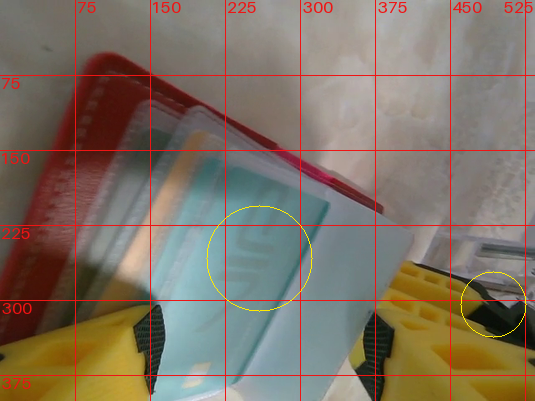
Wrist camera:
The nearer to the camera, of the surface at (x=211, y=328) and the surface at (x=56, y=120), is the surface at (x=56, y=120).
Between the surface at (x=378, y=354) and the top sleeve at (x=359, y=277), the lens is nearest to the surface at (x=378, y=354).
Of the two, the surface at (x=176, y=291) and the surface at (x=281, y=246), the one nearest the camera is the surface at (x=176, y=291).
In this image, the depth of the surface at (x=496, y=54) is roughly two hundred two millimetres.
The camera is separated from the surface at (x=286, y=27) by ninety-six millimetres.
